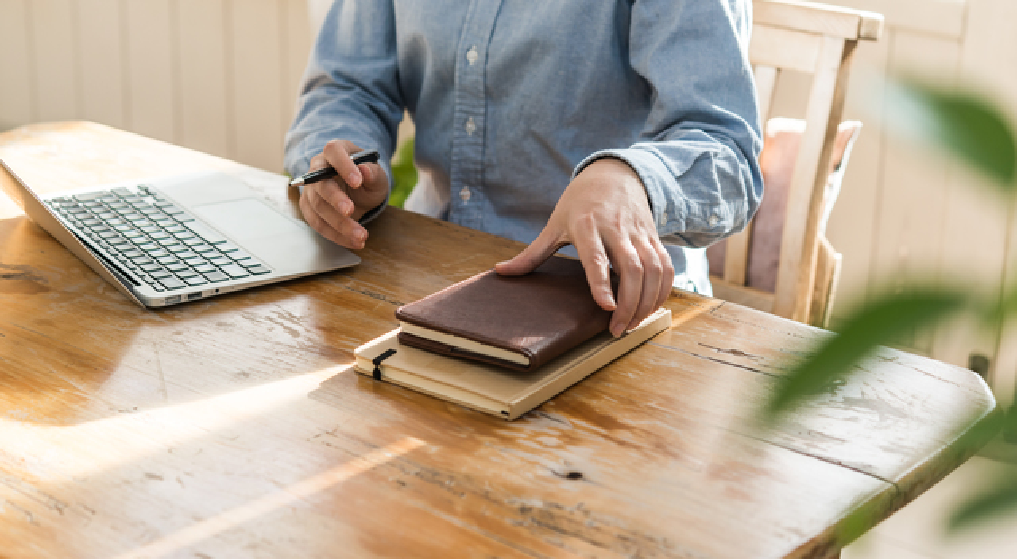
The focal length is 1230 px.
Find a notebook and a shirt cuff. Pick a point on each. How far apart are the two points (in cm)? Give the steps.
Notebook: at (498, 378), depth ~ 87.9 cm
Shirt cuff: at (669, 199), depth ~ 105.7 cm
Difference in the image plane ~ 20.2 cm
Depth difference = 105.7 - 87.9 = 17.8 cm
Straight-line distance = sqrt(difference in the image plane**2 + depth difference**2) = sqrt(20.2**2 + 17.8**2) = 26.9 cm
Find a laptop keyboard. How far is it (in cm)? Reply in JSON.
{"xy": [156, 239], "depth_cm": 111.6}
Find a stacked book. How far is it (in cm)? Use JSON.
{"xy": [502, 340], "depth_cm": 86.8}
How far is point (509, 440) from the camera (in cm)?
83.2
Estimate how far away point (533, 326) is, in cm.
89.2
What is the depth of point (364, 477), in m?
0.79
